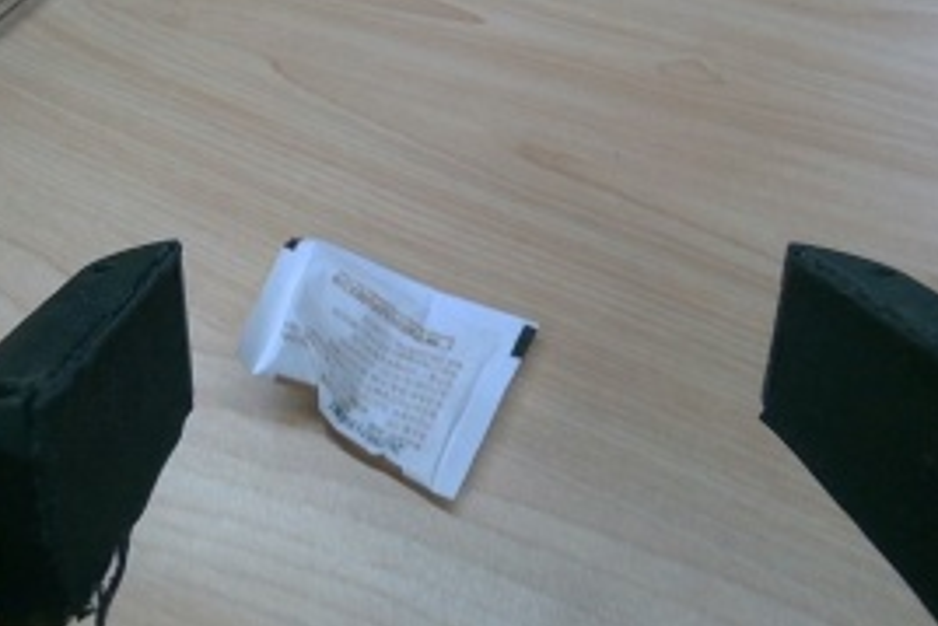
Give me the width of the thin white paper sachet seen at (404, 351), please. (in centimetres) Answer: roughly 4.2 cm
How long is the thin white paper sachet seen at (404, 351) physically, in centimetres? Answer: roughly 6.1 cm
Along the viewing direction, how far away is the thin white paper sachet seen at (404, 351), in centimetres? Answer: roughly 19.0 cm
